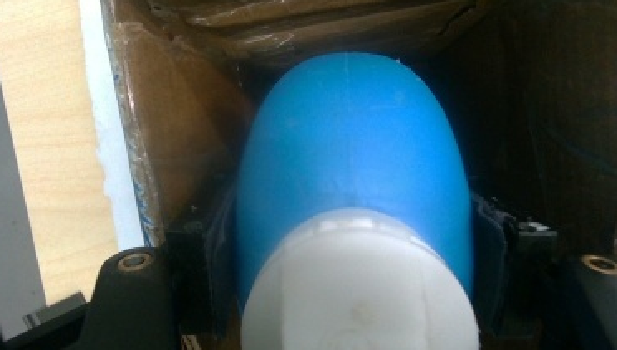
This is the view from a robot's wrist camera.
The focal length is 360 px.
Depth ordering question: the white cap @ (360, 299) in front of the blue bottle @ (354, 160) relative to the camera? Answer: yep
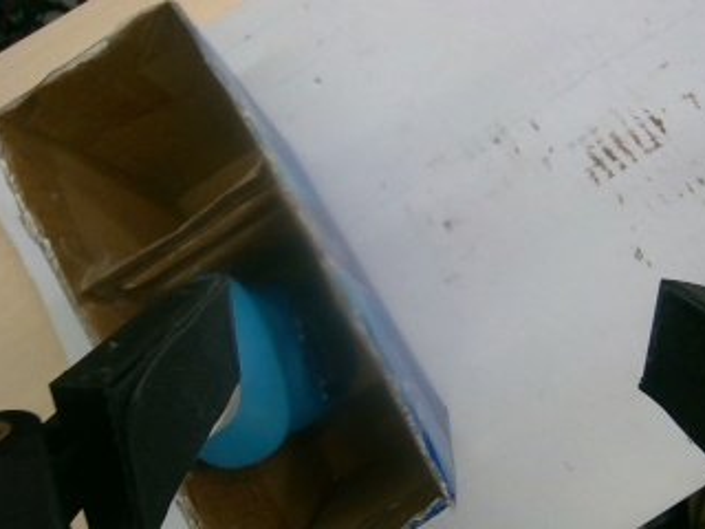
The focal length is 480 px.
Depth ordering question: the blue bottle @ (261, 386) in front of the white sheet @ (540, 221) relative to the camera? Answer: yep
